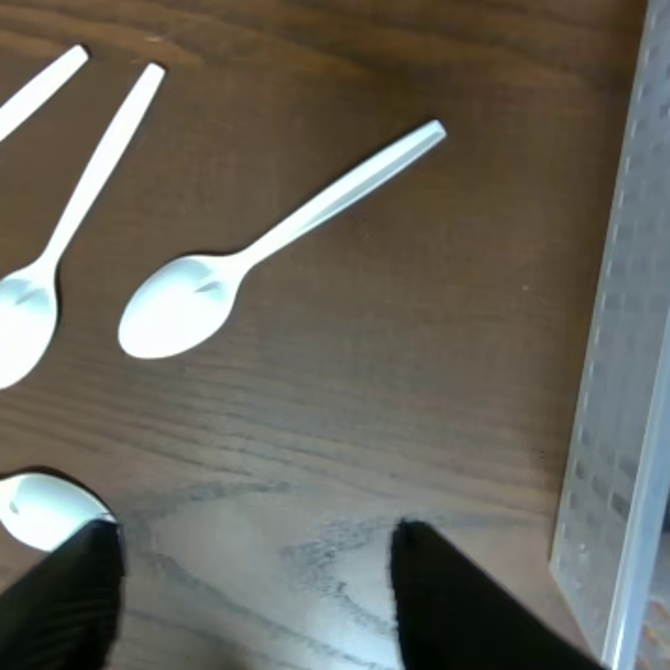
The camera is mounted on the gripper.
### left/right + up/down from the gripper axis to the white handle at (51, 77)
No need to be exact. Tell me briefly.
I'd say 4 inches left and 2 inches up.

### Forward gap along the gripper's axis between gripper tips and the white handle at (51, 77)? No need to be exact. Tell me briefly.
9 inches from the fingertips.

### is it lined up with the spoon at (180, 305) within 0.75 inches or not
No

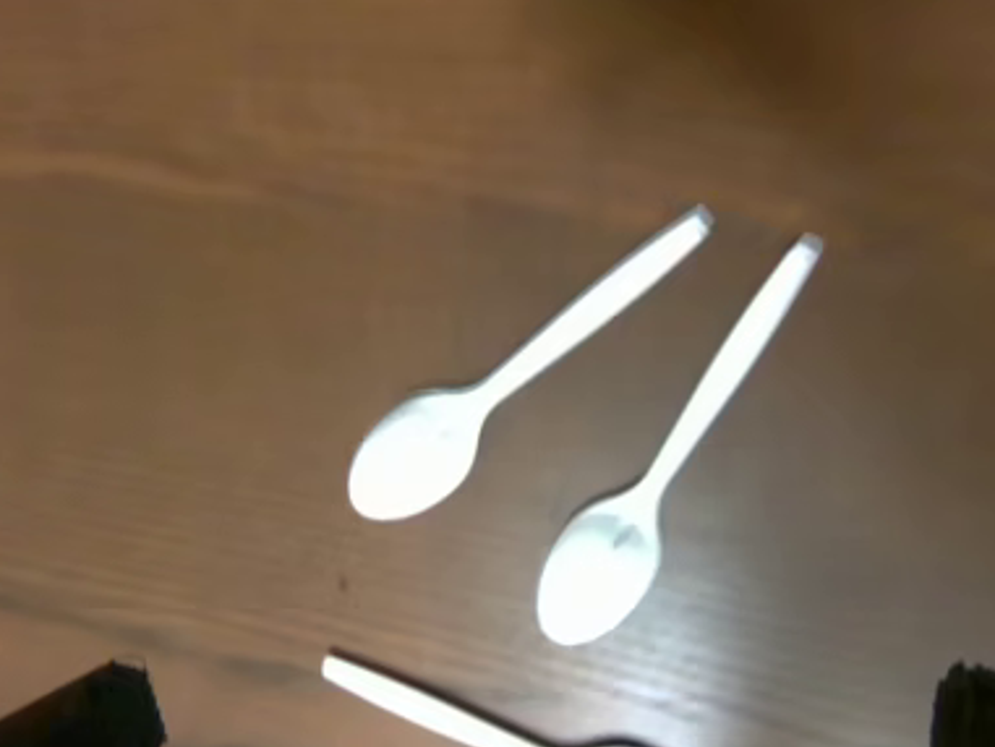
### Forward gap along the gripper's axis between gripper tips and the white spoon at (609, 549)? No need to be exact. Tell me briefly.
7 inches from the fingertips.

